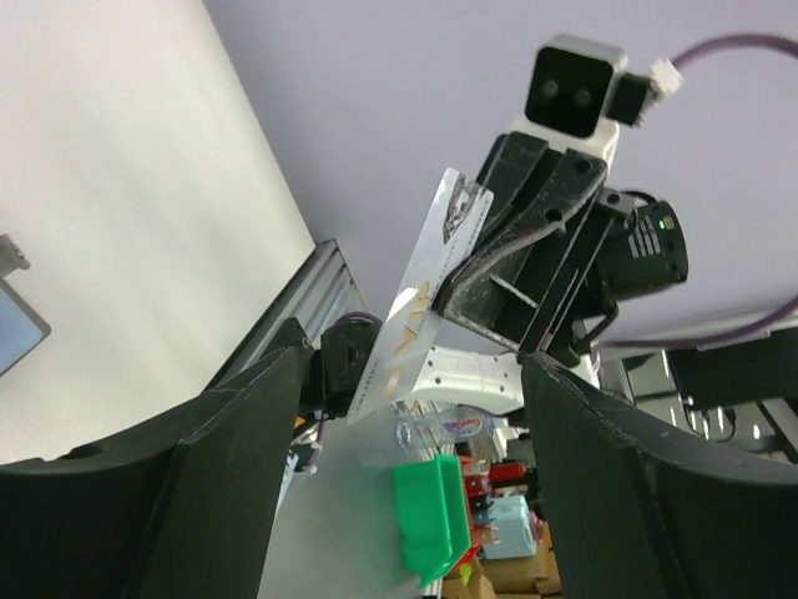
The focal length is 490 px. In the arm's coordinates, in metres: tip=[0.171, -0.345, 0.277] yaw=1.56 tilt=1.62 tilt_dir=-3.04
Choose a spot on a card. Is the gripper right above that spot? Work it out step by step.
Card: pixel (432, 293)
Where the gripper would land: (376, 371)
Gap right in the image ≈ 0.001 m
Gap up in the image ≈ 0.029 m
Image right, in the arm's axes = (cos(yaw), sin(yaw)) = (cos(1.56), sin(1.56)) = (0.011, 1.000)
Image up, in the arm's axes = (-sin(yaw), cos(yaw)) = (-1.000, 0.011)
Move = gap right × image right + gap up × image up = 0.001 × (0.011, 1.000) + 0.029 × (-1.000, 0.011) = (-0.029, 0.001) m
New position = tip + move = (0.171, -0.345) + (-0.029, 0.001) = (0.142, -0.344) m
Distance to move = √((-0.029)² + 0.001²) = 0.029 m
Lined up (within 0.02 m)? 0.029 ≥ 0.02, so no
